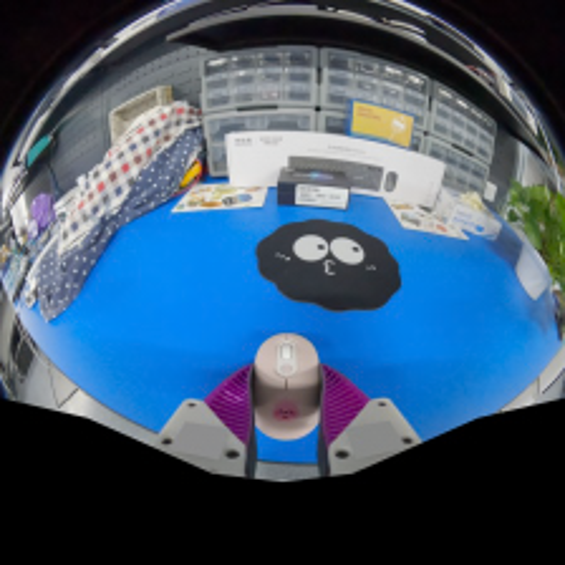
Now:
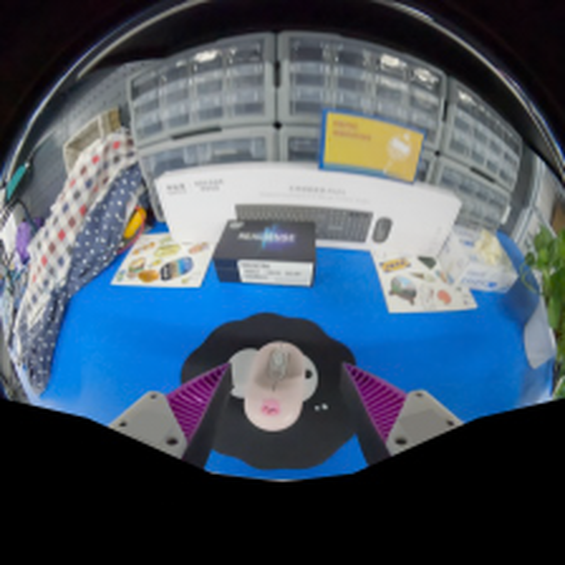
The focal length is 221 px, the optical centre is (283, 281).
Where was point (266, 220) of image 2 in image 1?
[310, 168]
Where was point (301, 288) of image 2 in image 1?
[339, 210]
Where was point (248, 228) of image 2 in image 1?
[298, 171]
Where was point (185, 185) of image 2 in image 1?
[251, 139]
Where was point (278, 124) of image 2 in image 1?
[318, 108]
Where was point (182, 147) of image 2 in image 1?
[245, 117]
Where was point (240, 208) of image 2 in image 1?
[292, 158]
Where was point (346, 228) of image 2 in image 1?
[366, 178]
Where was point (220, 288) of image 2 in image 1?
[278, 208]
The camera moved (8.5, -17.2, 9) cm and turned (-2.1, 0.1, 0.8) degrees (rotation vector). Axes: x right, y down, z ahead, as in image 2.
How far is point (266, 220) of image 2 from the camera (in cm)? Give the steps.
Match in image 1: (310, 168)
Lens distortion: too large to triangulate
Depth ≈ 35.0 cm
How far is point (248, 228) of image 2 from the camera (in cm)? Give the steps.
Match in image 1: (298, 171)
Lens distortion: too large to triangulate
Depth ≈ 33.9 cm
